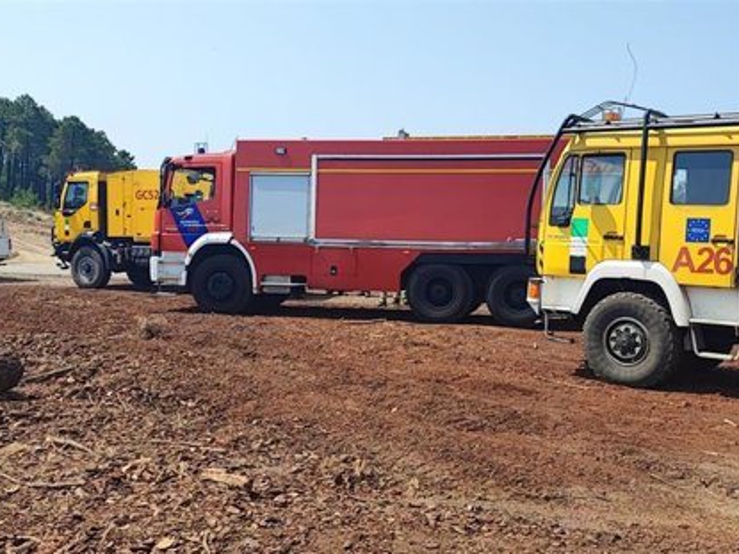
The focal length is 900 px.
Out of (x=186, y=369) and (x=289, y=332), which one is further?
(x=289, y=332)

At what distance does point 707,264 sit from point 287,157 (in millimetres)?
9005

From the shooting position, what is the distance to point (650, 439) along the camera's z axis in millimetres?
7249

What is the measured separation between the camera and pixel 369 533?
4.81 m

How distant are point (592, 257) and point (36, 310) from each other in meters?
9.09

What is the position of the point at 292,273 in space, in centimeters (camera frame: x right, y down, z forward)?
(-138, -6, 1647)

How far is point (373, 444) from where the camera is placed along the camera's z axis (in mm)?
6682

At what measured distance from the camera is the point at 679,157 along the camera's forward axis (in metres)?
9.29

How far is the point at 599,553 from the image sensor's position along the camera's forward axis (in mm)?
4591

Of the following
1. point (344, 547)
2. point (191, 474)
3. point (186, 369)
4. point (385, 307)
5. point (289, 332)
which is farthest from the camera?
point (385, 307)

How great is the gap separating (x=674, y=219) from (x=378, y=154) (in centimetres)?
728

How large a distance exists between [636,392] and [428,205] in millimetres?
6815

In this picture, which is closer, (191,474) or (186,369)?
(191,474)

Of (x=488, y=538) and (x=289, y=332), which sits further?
(x=289, y=332)

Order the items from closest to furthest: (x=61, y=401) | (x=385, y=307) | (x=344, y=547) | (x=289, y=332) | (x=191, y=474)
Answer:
(x=344, y=547)
(x=191, y=474)
(x=61, y=401)
(x=289, y=332)
(x=385, y=307)

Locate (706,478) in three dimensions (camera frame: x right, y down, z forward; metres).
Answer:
(2.36, 1.41, 6.20)

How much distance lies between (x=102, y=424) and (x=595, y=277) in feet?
17.7

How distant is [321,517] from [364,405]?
3038 millimetres

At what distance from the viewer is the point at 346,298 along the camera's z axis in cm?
2122

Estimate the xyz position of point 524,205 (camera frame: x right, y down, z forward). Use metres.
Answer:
(2.55, -1.17, 14.74)

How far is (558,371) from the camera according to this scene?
1046 cm

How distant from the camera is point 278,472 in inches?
231

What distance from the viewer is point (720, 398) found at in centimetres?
918
